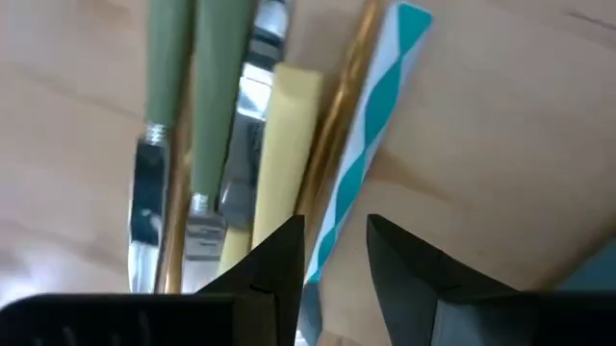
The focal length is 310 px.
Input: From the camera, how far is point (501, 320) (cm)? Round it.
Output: ~4 cm
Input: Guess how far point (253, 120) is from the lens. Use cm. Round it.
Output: ~13 cm
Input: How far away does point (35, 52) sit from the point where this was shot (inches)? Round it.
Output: ~6 in
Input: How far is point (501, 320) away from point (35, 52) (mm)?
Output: ~195 mm
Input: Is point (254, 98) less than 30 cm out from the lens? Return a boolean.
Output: true
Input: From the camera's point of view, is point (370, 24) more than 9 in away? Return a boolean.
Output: false
